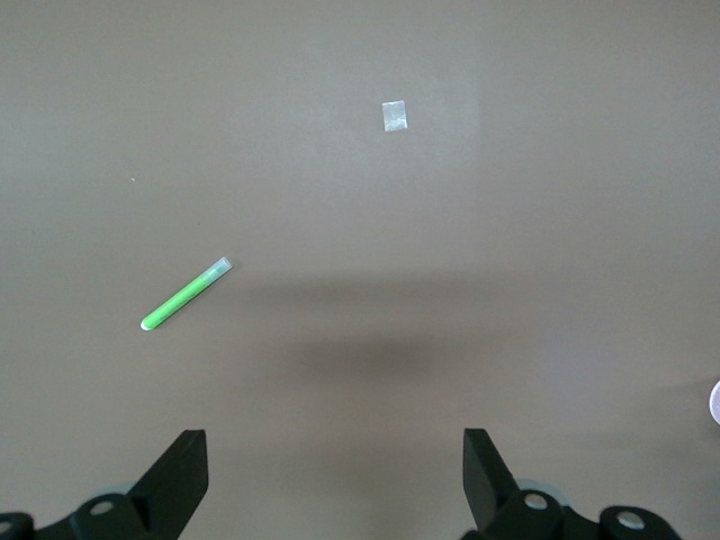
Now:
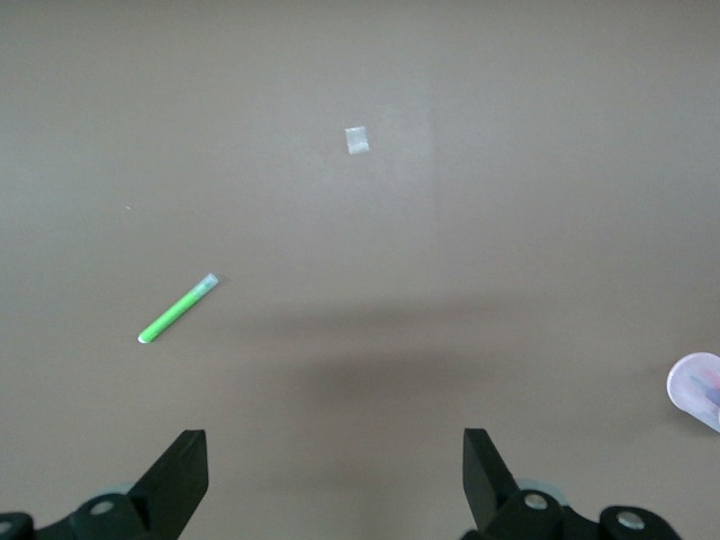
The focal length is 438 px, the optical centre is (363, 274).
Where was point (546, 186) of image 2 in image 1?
[599, 178]
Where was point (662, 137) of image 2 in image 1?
out of view
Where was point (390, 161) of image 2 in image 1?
[430, 141]
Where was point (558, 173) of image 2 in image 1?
[614, 165]
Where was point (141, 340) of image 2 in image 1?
[143, 326]
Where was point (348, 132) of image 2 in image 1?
[385, 106]
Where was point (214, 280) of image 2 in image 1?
[227, 265]
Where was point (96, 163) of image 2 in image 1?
[97, 127]
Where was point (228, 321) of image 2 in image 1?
[241, 309]
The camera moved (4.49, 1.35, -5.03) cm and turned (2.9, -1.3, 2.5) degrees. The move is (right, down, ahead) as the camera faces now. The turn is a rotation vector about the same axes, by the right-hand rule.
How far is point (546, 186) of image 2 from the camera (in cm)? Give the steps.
Same point in image 1: (599, 178)
Lens distortion: small
Corrected for the turn = (599, 178) rotated by (-2.9, 1.3, -2.5) degrees = (605, 190)
Disparity in x = 605 - 546 = 59 px
Pixels from centre = 605 - 363 = 242 px
Depth = (focal length * move right - pixels from centre * move ahead) / disparity = (438 * 4.49 - 242 * (-5.03)) / 59 = (1966.62 - (-1217.26)) / 59 = 3183.88 / 59 = 54.0 cm
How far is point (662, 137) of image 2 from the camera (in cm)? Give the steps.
Same point in image 1: out of view, so can't triangulate
Depth ≈ 51.8 cm
